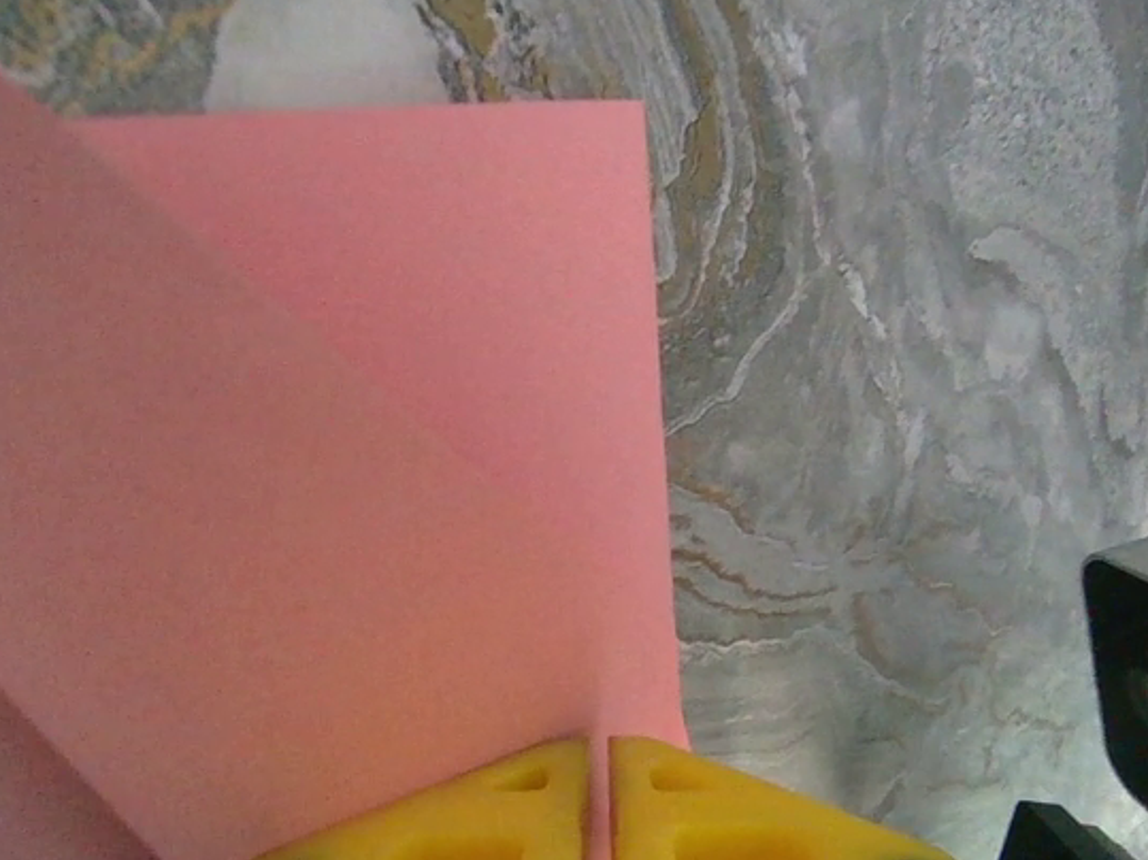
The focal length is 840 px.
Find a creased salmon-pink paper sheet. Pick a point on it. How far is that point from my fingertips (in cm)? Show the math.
Where the fingertips would meet: at (595, 783), depth ≈ 9.3 cm
Creased salmon-pink paper sheet: at (324, 563), depth ≈ 5.9 cm
Ahead = object depth - fingertip depth = 5.9 - 9.3 = -3.4 cm
Right of the fingertips ≈ -2.0 cm
Down from the fingertips ≈ -2.8 cm
Total distance = √(ahead² + right² + down²) = √((-3.4)² + (-2.0)² + (-2.8)²) = 4.8 cm
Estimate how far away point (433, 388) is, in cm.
6.5
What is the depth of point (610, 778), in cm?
8.7
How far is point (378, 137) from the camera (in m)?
0.063
